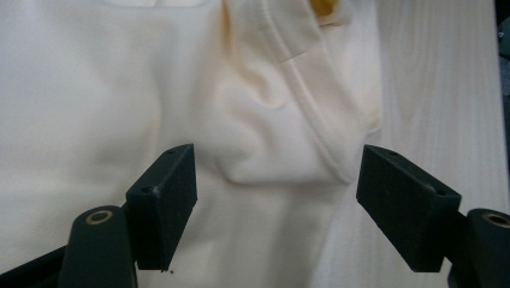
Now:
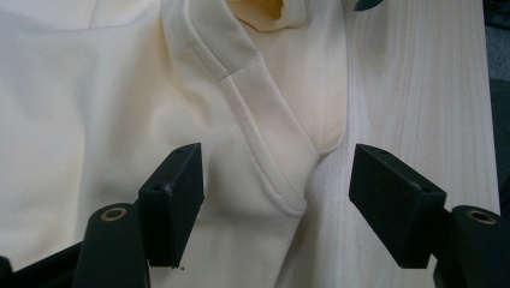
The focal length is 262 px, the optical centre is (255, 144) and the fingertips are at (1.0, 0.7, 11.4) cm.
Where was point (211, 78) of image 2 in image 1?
[272, 60]
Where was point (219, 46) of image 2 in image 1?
[288, 31]
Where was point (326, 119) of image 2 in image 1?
[365, 106]
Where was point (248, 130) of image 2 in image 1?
[307, 107]
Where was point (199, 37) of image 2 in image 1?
[271, 21]
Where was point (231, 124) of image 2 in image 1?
[290, 101]
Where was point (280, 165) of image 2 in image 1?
[338, 137]
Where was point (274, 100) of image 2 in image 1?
[334, 81]
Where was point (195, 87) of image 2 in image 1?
[256, 67]
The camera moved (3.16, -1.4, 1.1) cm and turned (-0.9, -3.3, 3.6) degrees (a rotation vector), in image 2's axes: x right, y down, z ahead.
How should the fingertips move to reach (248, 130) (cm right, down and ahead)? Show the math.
Same point in image 1: (307, 107)
Lens distortion: small
Without the rotation = (307, 107) rotated by (0.9, 3.3, -3.6) degrees = (320, 99)
Disparity in x = 320 − 248 = 72 px
Pixels from centre = 320 − 255 = 65 px
Depth = (focal length × move right − pixels from centre × move ahead) / disparity = (262 × 3.16 − 65 × 1.1) / 72 = (827.92 − 71.5) / 72 = 756.42 / 72 = 10.5 cm
Right of the camera = (x − centre x) × depth / focal length = (248 − 255) × 10.5 / 262 = -0.3 cm
Down from the camera = (y − centre y) × depth / focal length = (130 − 144) × 10.5 / 262 = -0.6 cm
From the fingertips = (right, down, depth) − fingertips = (-0.3, -0.6, 10.5) − (1.0, 0.7, 11.4) = (-1.3, -1.3, -0.9) cm
Between the fingers? maybe
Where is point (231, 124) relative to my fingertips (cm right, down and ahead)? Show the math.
Same point in image 1: (290, 101)
Lens distortion: small
Without the rotation = (290, 101) rotated by (0.9, 3.3, -3.6) degrees = (303, 94)
Disparity in x = 303 − 231 = 72 px
Pixels from centre = 303 − 255 = 48 px
Depth = (focal length × move right − pixels from centre × move ahead) / disparity = (262 × 3.16 − 48 × 1.1) / 72 = (827.92 − 52.8) / 72 = 775.12 / 72 = 10.8 cm
Right of the camera = (x − centre x) × depth / focal length = (231 − 255) × 10.8 / 262 = -1.0 cm
Down from the camera = (y − centre y) × depth / focal length = (124 − 144) × 10.8 / 262 = -0.8 cm
From the fingertips = (right, down, depth) − fingertips = (-1.0, -0.8, 10.8) − (1.0, 0.7, 11.4) = (-2.0, -1.5, -0.6) cm
Between the fingers? maybe
